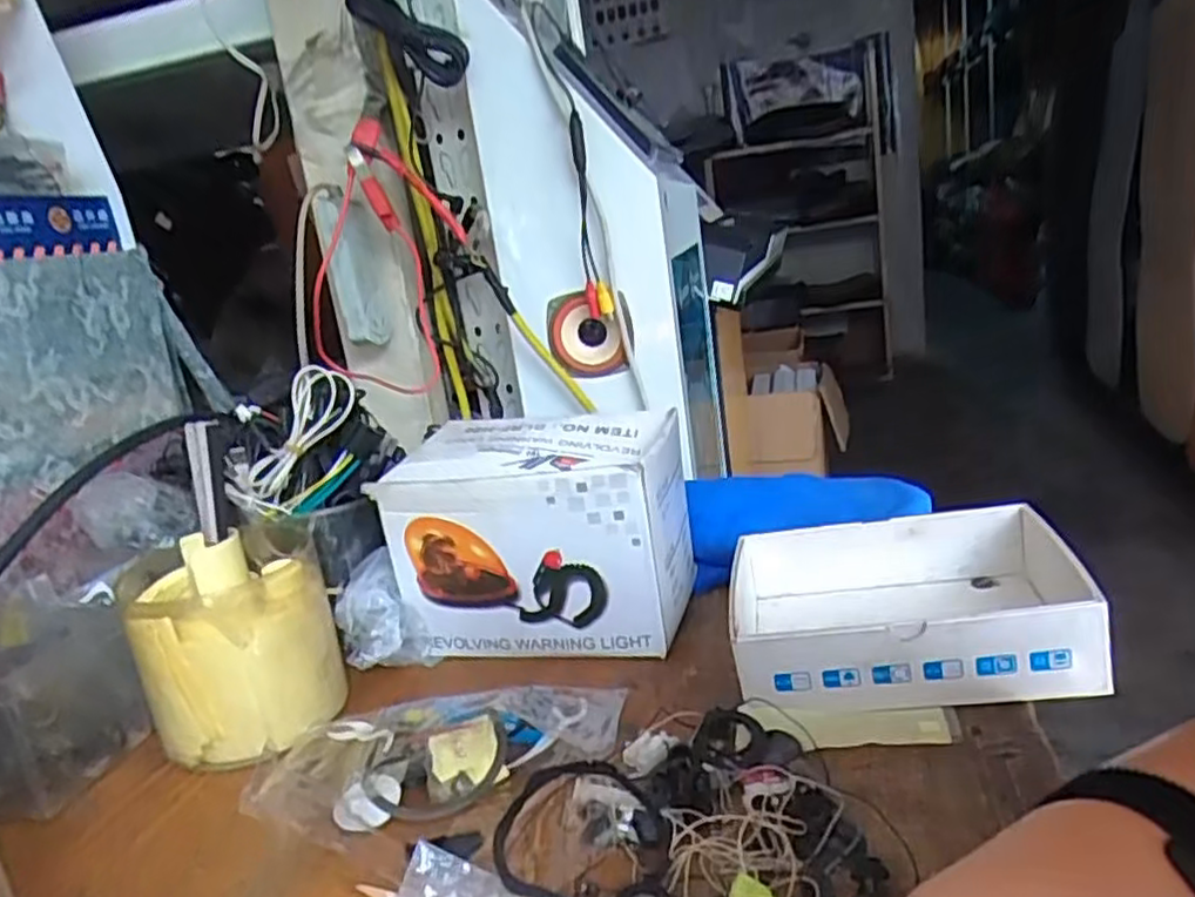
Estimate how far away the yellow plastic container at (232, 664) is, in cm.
55.4
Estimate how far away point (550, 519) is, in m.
0.565
